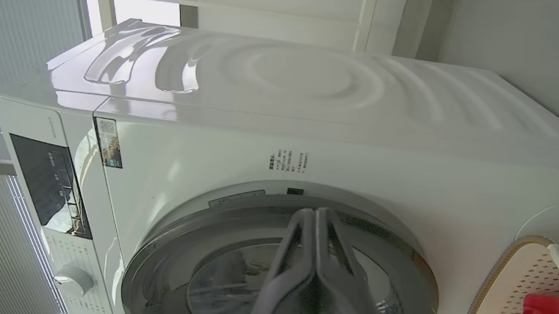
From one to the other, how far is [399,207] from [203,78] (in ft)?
1.08

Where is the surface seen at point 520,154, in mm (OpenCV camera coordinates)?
(300, -3, 429)

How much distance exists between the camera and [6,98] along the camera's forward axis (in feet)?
1.45

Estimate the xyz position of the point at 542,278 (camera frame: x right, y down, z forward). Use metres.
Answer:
(0.386, 0.179, 0.498)

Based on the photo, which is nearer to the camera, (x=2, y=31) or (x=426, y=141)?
(x=426, y=141)

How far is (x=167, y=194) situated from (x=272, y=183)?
0.13 m

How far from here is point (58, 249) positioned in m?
0.56

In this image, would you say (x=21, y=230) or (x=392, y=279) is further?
(x=21, y=230)

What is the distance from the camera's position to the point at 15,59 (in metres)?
1.56

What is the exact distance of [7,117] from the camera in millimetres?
451

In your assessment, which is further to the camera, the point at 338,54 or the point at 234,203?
the point at 338,54

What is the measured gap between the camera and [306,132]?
1.388 ft

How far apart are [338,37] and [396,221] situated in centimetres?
96.6

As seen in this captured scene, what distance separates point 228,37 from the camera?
721 millimetres

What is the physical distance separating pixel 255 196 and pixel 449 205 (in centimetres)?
25.4

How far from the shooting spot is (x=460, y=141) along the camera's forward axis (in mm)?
438

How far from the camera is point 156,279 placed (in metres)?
0.50
